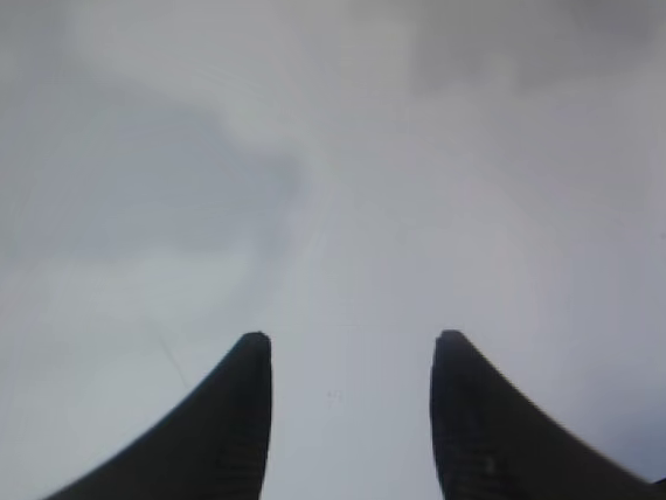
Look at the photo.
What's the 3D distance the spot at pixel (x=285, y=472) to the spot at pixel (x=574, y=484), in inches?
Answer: 8.5 in
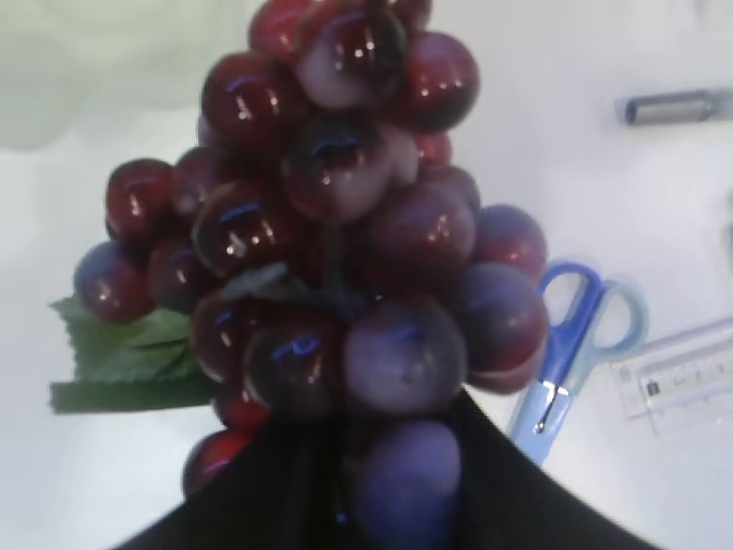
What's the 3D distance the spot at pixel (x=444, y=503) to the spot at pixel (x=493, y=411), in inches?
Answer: 7.5 in
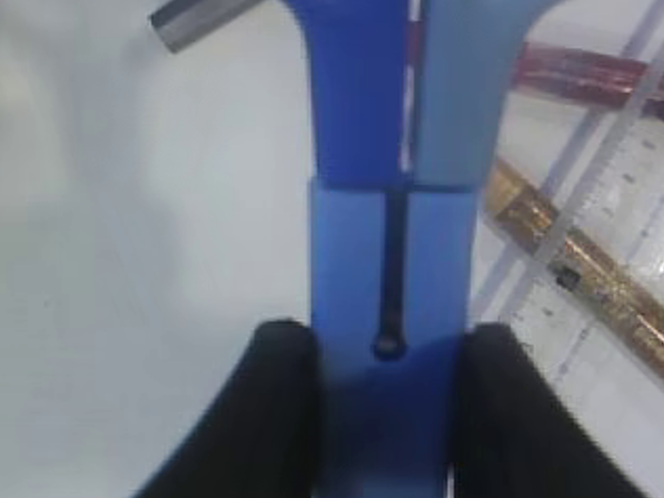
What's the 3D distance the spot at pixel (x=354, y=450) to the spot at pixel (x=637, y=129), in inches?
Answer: 6.9 in
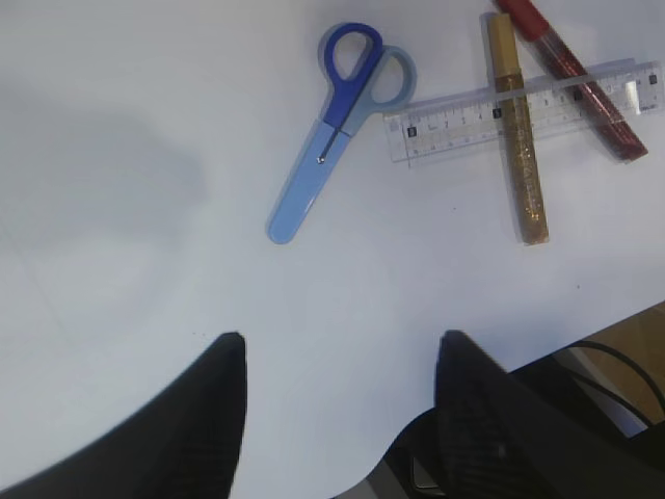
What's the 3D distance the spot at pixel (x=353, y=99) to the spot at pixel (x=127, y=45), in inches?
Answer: 4.5 in
